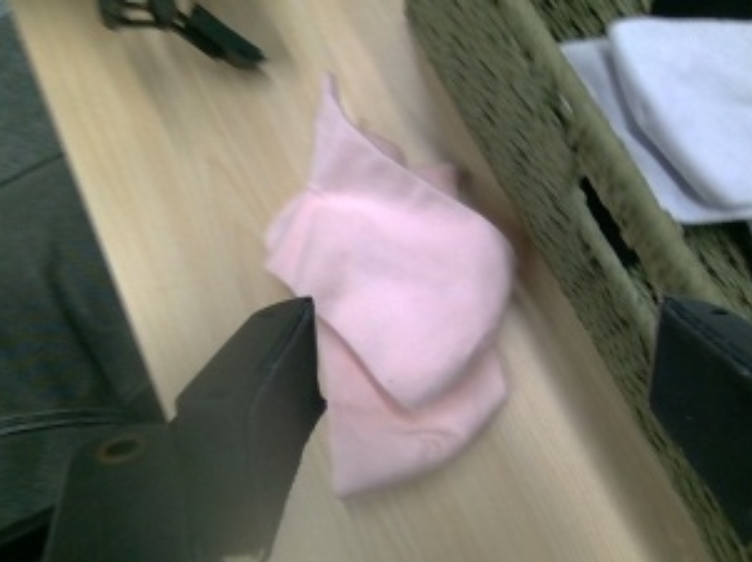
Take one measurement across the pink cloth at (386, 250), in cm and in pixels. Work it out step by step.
Actual size ≈ 17.0 cm
Opposite edges: (349, 124), (449, 456)
Size in the image = sqrt((449 - 349)^2 + (456 - 124)^2) = 347 px
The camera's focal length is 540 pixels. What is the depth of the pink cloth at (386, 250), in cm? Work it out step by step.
Depth = focal length * actual size / size in the image = 540 * 17.0 / 347 = 26.5 cm
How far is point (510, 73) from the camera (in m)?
0.176
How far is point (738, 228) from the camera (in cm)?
24.0
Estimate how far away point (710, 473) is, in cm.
8.3
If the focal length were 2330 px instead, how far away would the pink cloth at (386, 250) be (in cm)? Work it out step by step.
Depth = focal length * actual size / size in the image = 2330 * 17.0 / 347 = 114.1 cm
